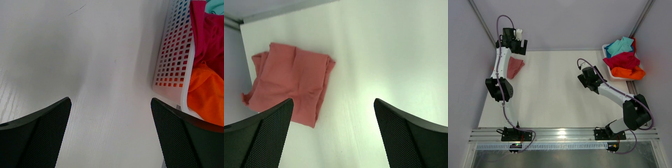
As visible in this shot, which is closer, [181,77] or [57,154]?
[57,154]

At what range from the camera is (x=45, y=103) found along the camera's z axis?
0.21m

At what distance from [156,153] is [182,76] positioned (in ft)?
0.76

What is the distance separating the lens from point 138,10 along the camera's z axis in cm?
29.1

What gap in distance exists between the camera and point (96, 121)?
0.852 ft

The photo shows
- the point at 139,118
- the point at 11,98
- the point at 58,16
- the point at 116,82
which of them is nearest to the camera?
the point at 11,98

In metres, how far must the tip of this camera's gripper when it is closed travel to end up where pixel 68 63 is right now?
0.11

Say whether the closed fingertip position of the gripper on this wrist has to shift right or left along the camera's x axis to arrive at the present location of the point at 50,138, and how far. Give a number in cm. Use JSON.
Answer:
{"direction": "left", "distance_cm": 4.4}

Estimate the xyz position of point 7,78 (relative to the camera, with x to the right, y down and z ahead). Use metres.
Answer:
(-0.142, -0.008, 0.184)

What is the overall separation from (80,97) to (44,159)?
5.82 inches

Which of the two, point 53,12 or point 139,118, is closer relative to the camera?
point 53,12

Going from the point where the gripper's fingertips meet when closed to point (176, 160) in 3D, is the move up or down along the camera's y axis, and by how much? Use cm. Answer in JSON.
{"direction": "down", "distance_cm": 3.3}

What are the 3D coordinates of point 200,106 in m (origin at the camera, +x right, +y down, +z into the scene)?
(0.158, 0.041, 0.243)

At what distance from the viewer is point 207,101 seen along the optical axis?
0.787 feet

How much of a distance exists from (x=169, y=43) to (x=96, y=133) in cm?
24.3

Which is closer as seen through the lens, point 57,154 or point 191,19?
point 57,154

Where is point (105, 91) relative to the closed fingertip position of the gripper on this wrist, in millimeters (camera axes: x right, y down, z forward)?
(-11, -3, 115)

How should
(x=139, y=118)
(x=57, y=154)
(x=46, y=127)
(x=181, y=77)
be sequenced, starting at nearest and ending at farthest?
(x=46, y=127), (x=57, y=154), (x=181, y=77), (x=139, y=118)

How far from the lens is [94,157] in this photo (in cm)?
26.4

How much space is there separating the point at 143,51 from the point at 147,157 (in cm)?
26.3

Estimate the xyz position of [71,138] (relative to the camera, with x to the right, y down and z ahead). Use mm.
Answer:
(-71, 96, 237)

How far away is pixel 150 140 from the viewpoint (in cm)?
34.4

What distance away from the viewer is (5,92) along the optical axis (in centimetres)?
18.4

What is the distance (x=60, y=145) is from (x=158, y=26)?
32.3 cm

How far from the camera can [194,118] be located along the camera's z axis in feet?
0.29

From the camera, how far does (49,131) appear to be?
0.10 meters

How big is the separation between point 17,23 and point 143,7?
0.24 meters
